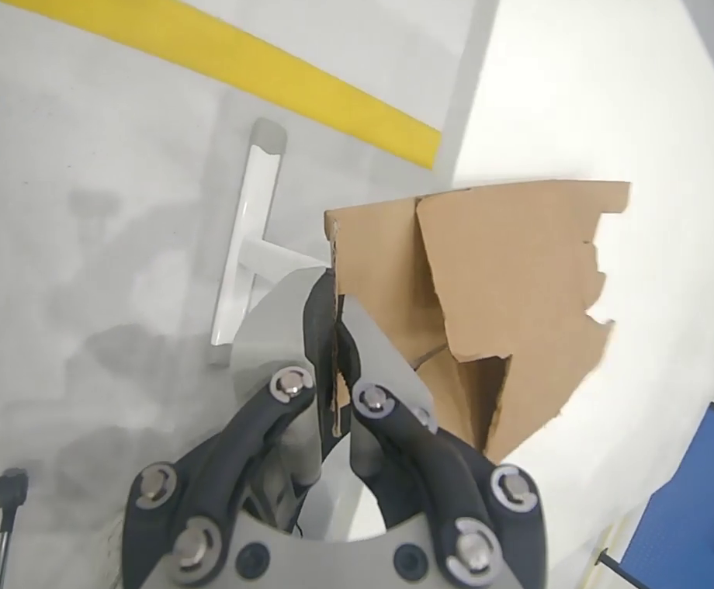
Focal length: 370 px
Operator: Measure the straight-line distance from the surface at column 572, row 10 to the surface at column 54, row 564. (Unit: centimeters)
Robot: 114.7
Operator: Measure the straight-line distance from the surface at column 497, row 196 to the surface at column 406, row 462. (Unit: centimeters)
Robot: 13.8
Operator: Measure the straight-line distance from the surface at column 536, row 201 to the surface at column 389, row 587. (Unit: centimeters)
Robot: 18.1
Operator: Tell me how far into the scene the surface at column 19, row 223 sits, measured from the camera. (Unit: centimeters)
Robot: 53.8
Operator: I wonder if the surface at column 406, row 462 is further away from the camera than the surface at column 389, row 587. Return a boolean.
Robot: True
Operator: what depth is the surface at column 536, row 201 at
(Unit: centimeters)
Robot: 18.7
